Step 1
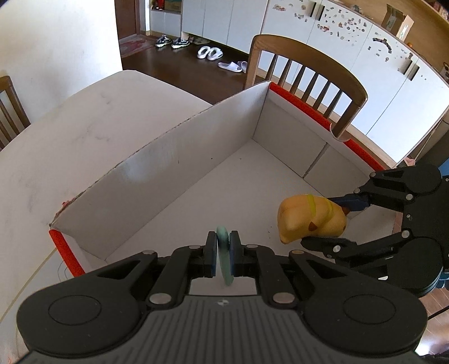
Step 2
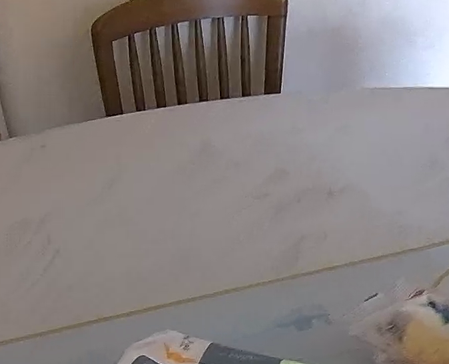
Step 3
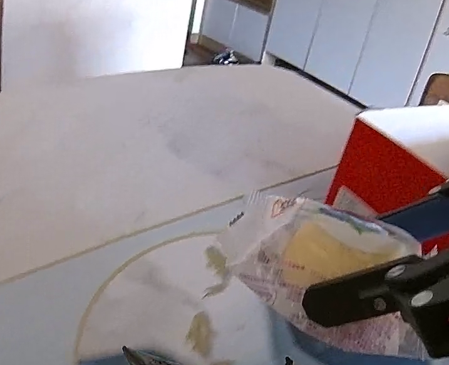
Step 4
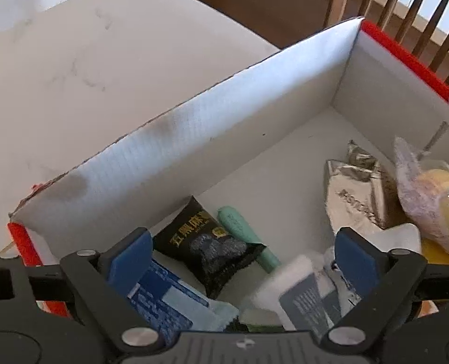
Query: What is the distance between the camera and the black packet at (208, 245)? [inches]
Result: 9.1
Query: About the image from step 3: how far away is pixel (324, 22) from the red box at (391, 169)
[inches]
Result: 91.7
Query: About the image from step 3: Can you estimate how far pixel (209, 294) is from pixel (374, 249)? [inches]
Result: 6.7
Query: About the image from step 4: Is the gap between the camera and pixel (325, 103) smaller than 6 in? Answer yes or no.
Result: No
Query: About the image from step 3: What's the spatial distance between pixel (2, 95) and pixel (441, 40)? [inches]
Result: 79.1
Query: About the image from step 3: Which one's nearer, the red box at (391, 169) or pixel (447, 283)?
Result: pixel (447, 283)
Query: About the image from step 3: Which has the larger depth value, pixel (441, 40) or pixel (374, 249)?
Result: pixel (441, 40)
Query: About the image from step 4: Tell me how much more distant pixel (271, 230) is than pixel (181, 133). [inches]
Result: 2.6
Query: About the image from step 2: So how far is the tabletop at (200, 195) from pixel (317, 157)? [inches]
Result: 5.0
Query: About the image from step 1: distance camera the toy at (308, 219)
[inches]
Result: 7.1
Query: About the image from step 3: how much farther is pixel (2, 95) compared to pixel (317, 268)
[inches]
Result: 13.7
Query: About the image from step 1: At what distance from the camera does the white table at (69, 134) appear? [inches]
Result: 11.5
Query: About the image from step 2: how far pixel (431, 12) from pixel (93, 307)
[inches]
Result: 50.9
